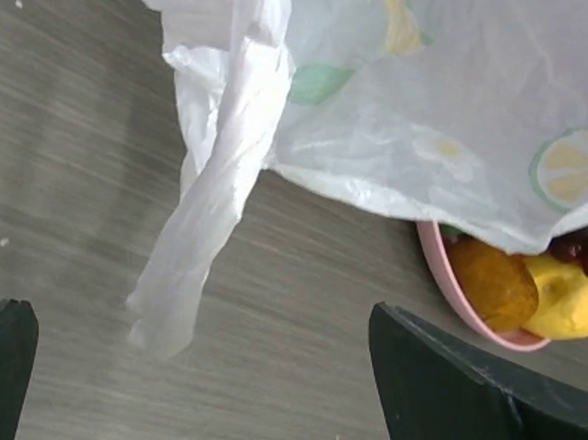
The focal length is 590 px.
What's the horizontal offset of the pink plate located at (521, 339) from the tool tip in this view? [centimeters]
22 cm right to line up with the pink plate located at (521, 339).
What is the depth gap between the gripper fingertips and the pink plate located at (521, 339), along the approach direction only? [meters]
Roughly 0.12 m ahead of the tips.
